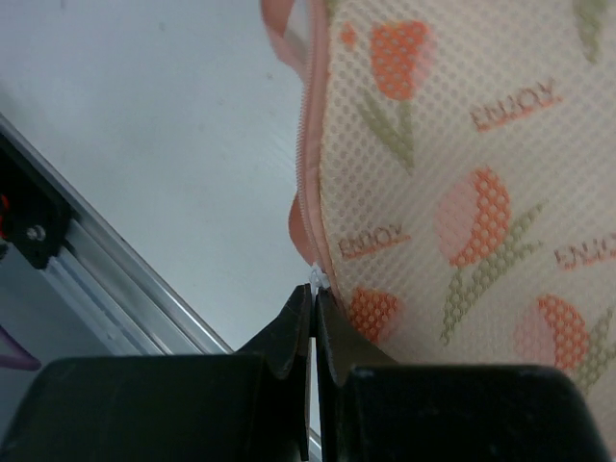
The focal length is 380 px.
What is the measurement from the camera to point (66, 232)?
1.019 feet

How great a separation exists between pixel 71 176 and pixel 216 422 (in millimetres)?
334

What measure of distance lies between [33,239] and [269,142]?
233 mm

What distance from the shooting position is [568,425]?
0.100 feet

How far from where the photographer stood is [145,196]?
27.1 centimetres

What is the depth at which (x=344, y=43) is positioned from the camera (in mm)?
126

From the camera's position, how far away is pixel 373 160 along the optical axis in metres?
0.128

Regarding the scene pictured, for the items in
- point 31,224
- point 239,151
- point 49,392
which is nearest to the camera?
point 49,392

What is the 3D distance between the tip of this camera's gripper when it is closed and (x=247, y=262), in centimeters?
10.4

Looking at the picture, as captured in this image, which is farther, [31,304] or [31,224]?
[31,304]

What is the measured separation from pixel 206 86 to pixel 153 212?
97 millimetres

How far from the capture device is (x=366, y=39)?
125mm

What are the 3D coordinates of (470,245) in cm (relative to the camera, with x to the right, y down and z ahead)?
(5.2, 0.3, 12.6)

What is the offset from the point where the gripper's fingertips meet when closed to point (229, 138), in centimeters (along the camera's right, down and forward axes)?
(-5.2, -7.9, 8.3)

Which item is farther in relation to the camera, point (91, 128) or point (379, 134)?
point (91, 128)

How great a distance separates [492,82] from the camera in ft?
0.404

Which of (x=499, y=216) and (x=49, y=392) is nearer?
(x=49, y=392)

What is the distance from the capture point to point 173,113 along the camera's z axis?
0.247 m

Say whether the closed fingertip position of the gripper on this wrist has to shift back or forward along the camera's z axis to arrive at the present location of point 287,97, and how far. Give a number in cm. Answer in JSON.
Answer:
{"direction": "forward", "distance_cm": 6.3}

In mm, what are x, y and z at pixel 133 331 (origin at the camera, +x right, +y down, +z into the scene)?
(-145, 75, 298)

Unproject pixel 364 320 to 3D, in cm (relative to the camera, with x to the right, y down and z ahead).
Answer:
(1.7, 2.9, 13.1)

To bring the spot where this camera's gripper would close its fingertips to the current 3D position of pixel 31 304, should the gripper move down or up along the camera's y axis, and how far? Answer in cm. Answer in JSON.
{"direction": "down", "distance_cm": 4.5}

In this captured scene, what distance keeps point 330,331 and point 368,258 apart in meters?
0.041

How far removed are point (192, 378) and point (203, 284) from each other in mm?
240

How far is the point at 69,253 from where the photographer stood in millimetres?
315

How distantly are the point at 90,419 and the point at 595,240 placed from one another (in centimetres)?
14.7

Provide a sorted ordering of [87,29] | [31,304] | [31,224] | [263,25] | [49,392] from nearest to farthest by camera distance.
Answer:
[49,392]
[263,25]
[87,29]
[31,224]
[31,304]
